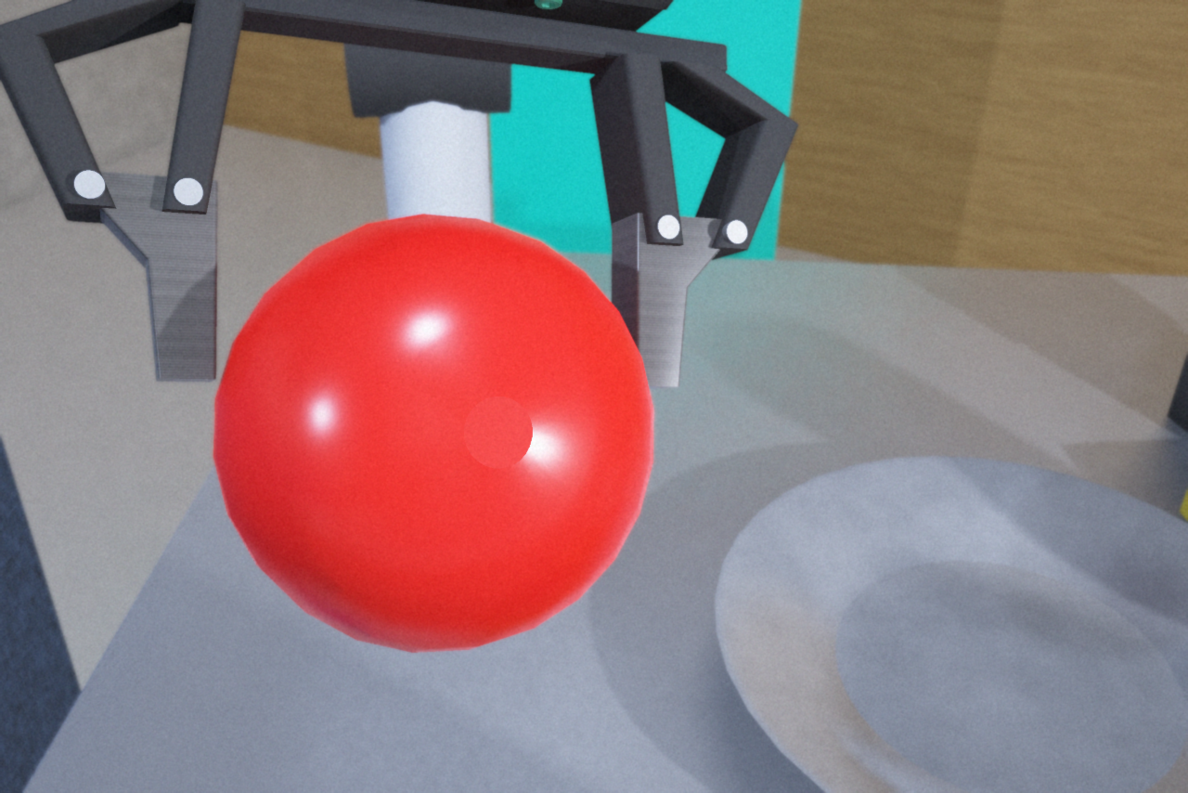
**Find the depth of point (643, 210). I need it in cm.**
Point (643, 210) sits about 22.8 centimeters away.

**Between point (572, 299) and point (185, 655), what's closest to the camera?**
Looks like point (572, 299).

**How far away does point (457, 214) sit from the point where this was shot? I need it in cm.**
That's 57.8 centimeters.

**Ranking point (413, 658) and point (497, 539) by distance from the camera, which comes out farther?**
Point (413, 658) is further.

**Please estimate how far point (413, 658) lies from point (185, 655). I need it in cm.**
Around 8.5 centimeters, point to point.

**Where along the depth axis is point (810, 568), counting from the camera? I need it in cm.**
Roughly 46.2 centimeters.

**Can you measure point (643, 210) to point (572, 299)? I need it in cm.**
Close to 4.1 centimeters.

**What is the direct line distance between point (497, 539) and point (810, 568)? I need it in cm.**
Around 30.1 centimeters.

